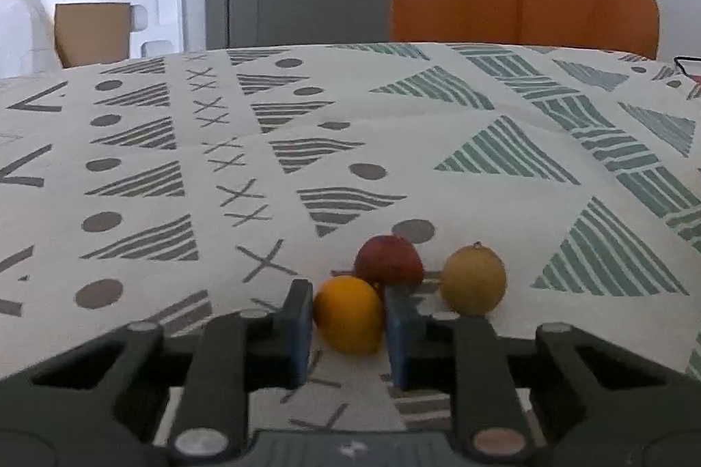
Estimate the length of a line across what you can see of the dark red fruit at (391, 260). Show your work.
True size ≈ 2.2 cm
Endpoints: (354, 263), (421, 259)
Apparent size = √((421 − 354)² + (263 − 259)²) = 67 px
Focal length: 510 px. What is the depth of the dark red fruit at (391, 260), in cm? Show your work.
Depth = focal length × true size ÷ apparent size = 510 × 2.2 ÷ 67 = 16.7 cm
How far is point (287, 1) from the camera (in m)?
1.507
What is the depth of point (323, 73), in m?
0.336
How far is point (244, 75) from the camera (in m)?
0.328
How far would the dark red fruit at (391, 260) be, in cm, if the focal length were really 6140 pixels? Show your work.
Depth = focal length × true size ÷ apparent size = 6140 × 2.2 ÷ 67 = 201.6 cm
